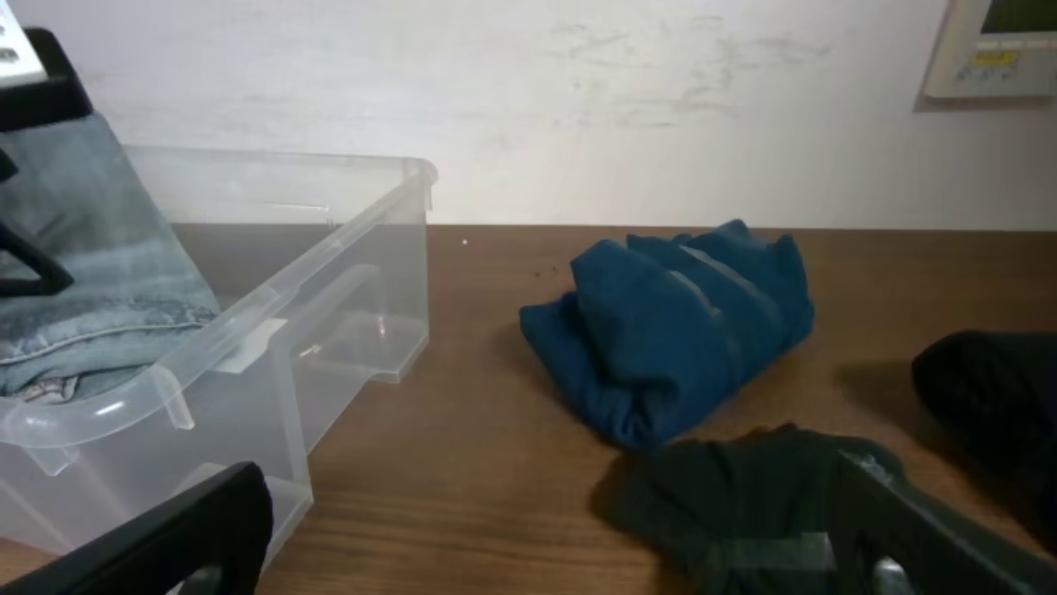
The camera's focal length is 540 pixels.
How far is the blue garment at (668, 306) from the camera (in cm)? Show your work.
Actual size: about 10.9 cm
Opposite edges: (626, 246), (731, 394)
Size in pixels = sqrt((731 - 626)^2 + (394 - 246)^2) = 181 px
Depth = focal length * actual size / size in pixels = 540 * 10.9 / 181 = 32.5 cm
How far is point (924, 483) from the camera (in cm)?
29.4
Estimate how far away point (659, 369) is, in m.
0.29
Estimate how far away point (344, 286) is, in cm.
30.3
